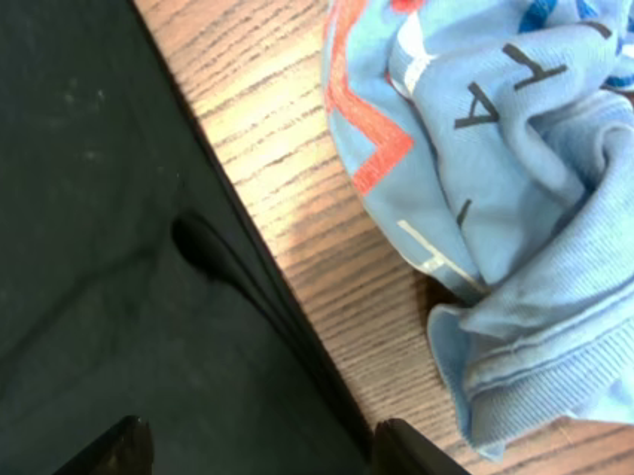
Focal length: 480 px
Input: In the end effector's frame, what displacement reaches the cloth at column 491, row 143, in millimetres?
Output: 57 mm to the right, 49 mm up, 50 mm forward.
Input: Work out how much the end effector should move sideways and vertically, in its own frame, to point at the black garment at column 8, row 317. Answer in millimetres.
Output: 115 mm to the left, 40 mm down.
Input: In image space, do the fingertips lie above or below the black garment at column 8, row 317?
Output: Below.
